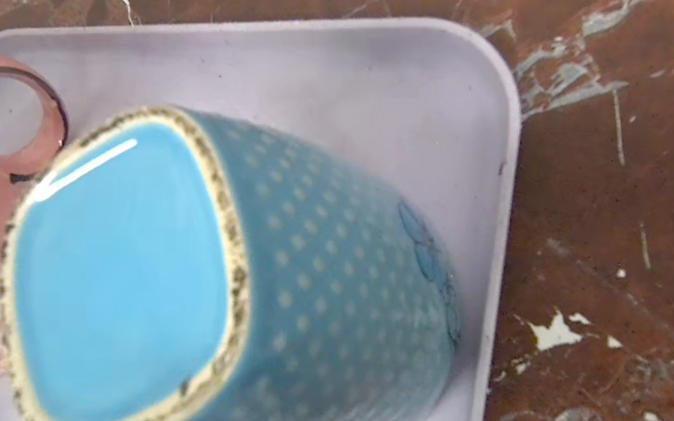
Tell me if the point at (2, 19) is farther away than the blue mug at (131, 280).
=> yes
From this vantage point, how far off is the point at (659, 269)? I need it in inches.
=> Estimated at 6.1 in.
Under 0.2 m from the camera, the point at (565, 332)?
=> yes
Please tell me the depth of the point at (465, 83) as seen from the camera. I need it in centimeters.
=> Roughly 18.1 cm.
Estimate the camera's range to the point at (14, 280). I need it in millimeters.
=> Maybe 94 mm.
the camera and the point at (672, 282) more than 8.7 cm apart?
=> yes
